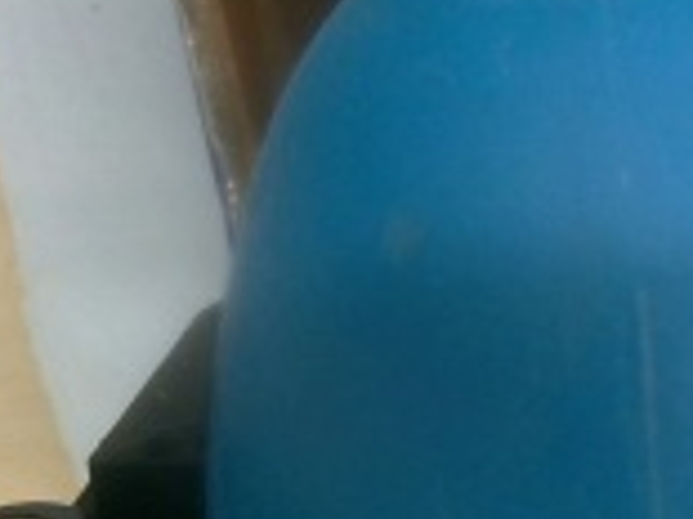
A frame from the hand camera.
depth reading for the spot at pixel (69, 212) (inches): 13
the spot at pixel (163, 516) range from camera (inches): 3
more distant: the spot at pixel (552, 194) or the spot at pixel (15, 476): spot at pixel (15, 476)
